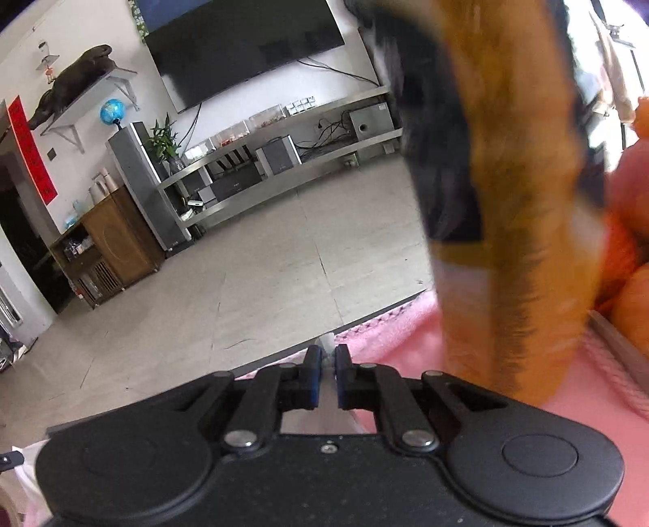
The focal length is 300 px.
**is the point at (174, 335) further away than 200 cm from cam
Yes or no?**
no

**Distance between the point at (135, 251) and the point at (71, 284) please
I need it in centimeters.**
Estimated: 77.7 cm.

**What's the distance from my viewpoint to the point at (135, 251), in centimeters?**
165.7 cm or so.

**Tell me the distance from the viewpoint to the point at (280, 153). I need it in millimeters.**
Its depth is about 1697 mm.

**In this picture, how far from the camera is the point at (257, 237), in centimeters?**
The camera is 152.8 cm from the point at (257, 237).

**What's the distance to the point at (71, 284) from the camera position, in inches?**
66.8 in.

